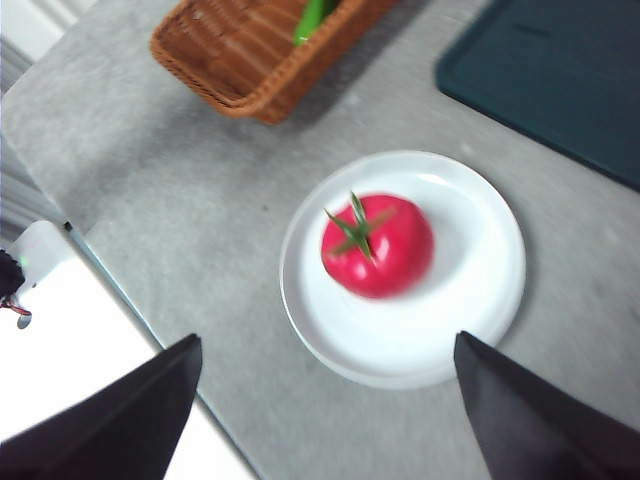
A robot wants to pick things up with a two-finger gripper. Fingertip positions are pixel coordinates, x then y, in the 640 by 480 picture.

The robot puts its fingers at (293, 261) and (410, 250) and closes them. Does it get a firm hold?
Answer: No

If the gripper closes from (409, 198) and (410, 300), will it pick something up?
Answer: Yes

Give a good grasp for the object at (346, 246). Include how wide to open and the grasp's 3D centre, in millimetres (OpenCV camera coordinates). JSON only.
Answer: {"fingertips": [[326, 282], [432, 215]], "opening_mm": 90, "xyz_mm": [36, 8, 324]}

